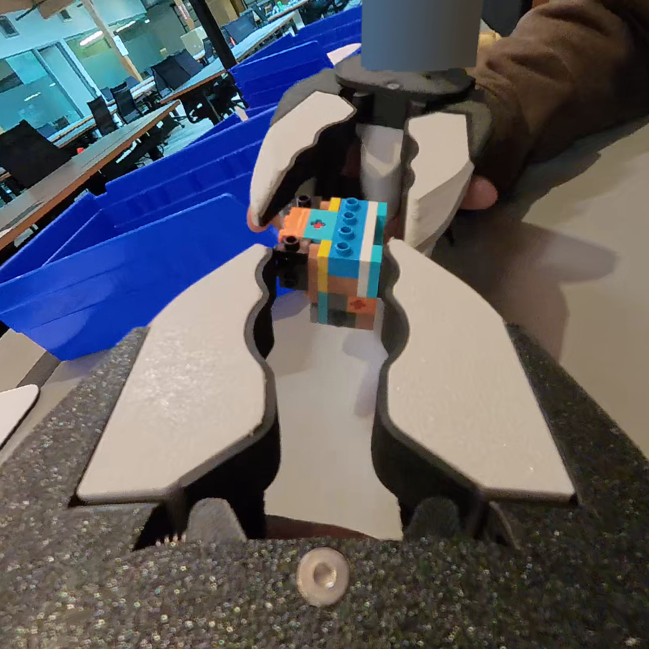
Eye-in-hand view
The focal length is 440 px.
Estimate the camera's range to the spot at pixel (314, 398).
[A] 123.3 centimeters
[B] 27.0 centimeters
[C] 44.8 centimeters
[D] 74.4 centimeters

B

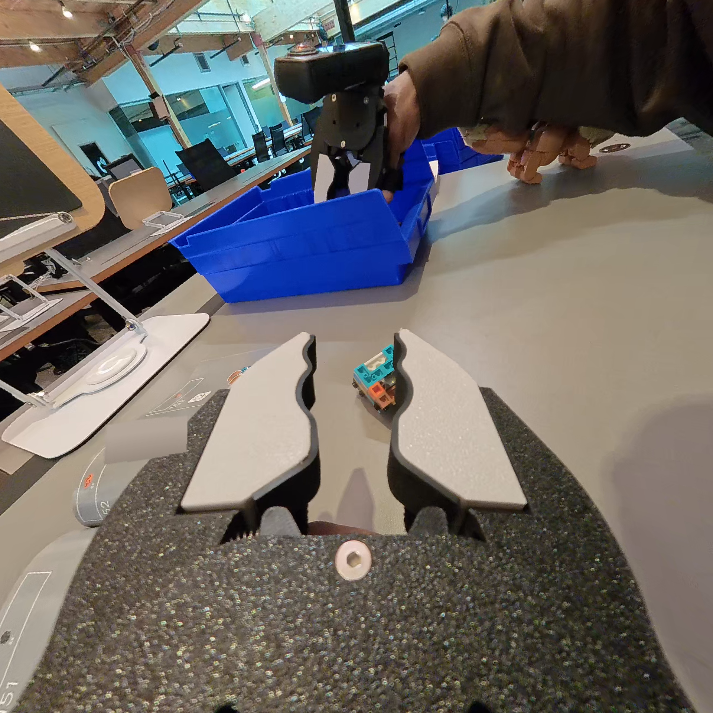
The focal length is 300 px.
Estimate the camera's range to the spot at pixel (483, 511).
[A] 27.0 centimeters
[B] 12.8 centimeters
[C] 6.1 centimeters

C

